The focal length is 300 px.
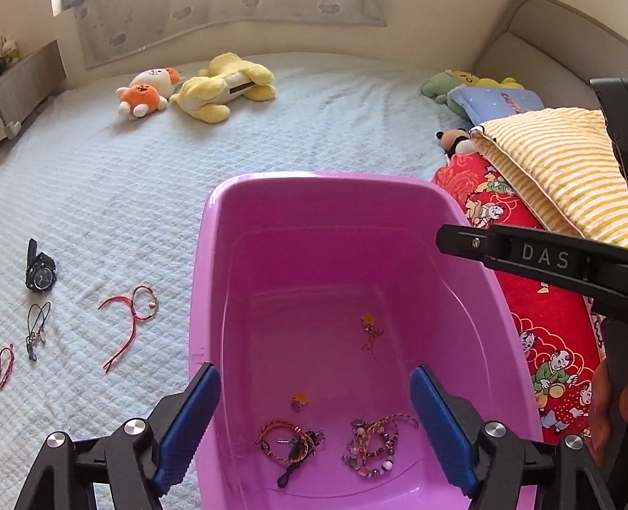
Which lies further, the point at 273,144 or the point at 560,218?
the point at 273,144

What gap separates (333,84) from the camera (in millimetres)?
814

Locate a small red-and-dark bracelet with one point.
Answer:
(4, 365)

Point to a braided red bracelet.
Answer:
(284,444)

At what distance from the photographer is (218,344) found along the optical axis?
202 mm

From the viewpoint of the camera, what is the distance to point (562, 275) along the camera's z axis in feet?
0.262

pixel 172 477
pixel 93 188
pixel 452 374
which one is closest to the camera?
pixel 172 477

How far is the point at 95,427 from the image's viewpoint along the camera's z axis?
26.2cm

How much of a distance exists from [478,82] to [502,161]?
27.78 inches

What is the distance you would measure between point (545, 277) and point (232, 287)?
260 mm

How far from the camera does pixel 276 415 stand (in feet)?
1.030

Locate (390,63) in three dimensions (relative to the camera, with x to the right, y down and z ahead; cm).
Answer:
(29.5, -77.1, 99.6)

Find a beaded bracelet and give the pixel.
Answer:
(373, 451)

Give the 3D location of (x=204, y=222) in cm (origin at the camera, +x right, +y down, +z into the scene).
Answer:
(-9.0, -2.8, 23.5)

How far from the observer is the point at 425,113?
0.791 meters

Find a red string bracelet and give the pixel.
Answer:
(137, 314)

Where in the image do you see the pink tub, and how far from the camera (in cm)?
(213, 236), 22.6 cm

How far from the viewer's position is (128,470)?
0.051 metres

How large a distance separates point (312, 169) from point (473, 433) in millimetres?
541

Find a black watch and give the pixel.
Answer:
[39,275]

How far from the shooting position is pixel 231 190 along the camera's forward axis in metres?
0.260

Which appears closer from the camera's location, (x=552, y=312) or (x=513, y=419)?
(x=513, y=419)

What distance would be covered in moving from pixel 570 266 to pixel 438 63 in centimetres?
135.5
